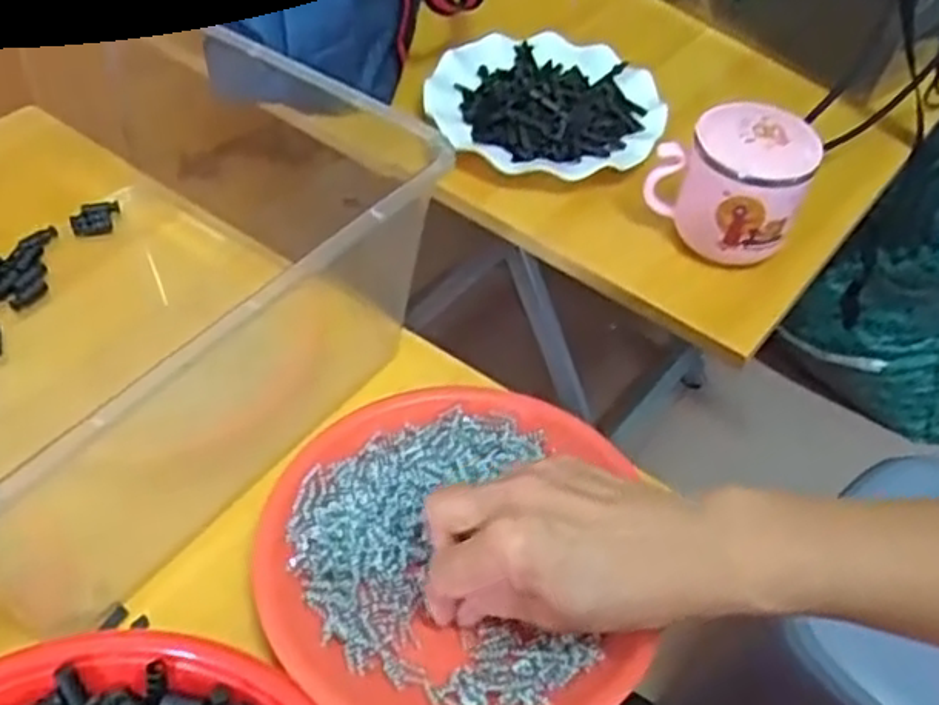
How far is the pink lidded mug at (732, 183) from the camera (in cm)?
60.2
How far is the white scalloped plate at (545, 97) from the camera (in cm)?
69.9
